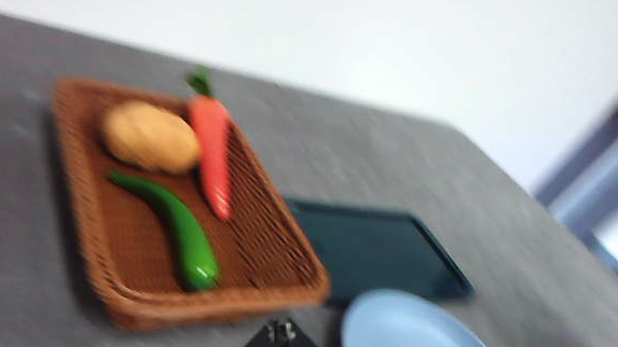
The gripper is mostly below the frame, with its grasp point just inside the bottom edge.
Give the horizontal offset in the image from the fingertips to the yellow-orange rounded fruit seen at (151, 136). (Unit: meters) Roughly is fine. 0.12 meters left
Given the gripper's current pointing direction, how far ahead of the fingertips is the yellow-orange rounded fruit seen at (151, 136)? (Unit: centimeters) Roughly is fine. Approx. 36 centimeters
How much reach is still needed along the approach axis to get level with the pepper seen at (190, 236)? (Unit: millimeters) Approx. 270 millimeters
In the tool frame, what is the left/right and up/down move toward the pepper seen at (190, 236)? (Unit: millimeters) 76 millimeters left and 72 millimeters down
